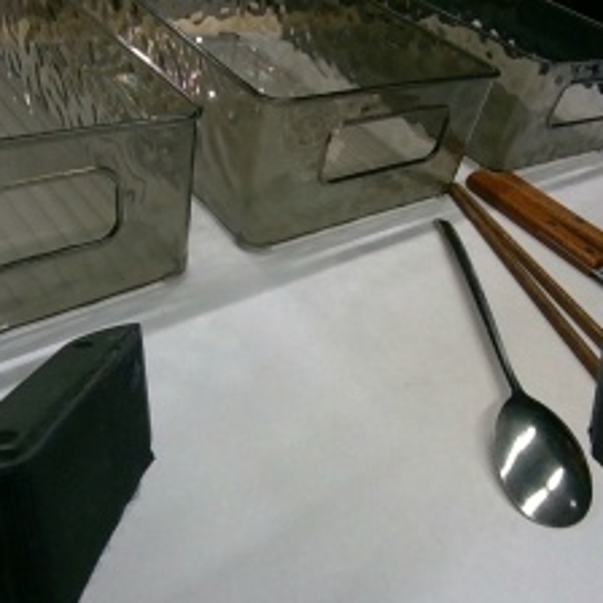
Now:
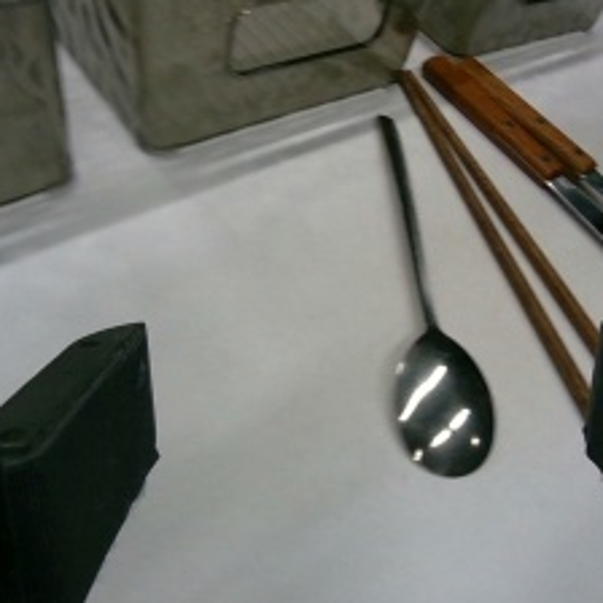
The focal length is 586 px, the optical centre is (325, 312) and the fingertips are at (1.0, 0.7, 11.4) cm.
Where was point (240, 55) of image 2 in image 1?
[329, 167]
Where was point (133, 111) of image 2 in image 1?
[237, 214]
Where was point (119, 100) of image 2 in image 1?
[221, 207]
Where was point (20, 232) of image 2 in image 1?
[144, 314]
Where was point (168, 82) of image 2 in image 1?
[270, 188]
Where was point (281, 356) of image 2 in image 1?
[384, 418]
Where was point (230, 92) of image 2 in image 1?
[317, 198]
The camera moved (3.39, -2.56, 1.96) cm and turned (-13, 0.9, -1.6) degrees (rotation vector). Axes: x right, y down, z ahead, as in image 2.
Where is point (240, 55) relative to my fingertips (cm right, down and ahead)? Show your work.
Same point in image 1: (329, 167)
Lens distortion: small
Corrected for the turn = (329, 167) rotated by (13, -0.9, 1.6) degrees = (326, 15)
Shift in x = 326 − 240 = 86 px
Pixels from centre = 326 − 325 = 1 px
Depth = (focal length × move right − pixels from centre × move ahead) / shift = (586 × 3.39 − 1 × 1.96) / 86 = (1986.54 − 1.96) / 86 = 1984.58 / 86 = 23.1 cm
Right of the camera = (x − centre x) × depth / focal length = (240 − 325) × 23.1 / 586 = -3.4 cm
Down from the camera = (y − centre y) × depth / focal length = (55 − 312) × 23.1 / 586 = -10.1 cm
Offset = (right, down, depth) − fingertips = (-3.4, -10.1, 23.1) − (1.0, 0.7, 11.4) = (-4.4, -10.8, 11.7) cm
Would the fingertips close on that exact spot? no
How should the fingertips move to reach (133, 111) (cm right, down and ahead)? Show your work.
Same point in image 1: (237, 214)
Lens distortion: small
Corrected for the turn = (237, 214) rotated by (13, -0.9, 1.6) degrees = (226, 66)
Shift in x = 226 − 133 = 93 px
Pixels from centre = 226 − 325 = -99 px
Depth = (focal length × move right − pixels from centre × move ahead) / shift = (586 × 3.39 − (-99) × 1.96) / 93 = (1986.54 − (-194.04)) / 93 = 2180.58 / 93 = 23.4 cm
Right of the camera = (x − centre x) × depth / focal length = (133 − 325) × 23.4 / 586 = -7.7 cm
Down from the camera = (y − centre y) × depth / focal length = (111 − 312) × 23.4 / 586 = -8.0 cm
Offset = (right, down, depth) − fingertips = (-7.7, -8.0, 23.4) − (1.0, 0.7, 11.4) = (-8.7, -8.7, 12.0) cm
Would the fingertips close on that exact spot? no
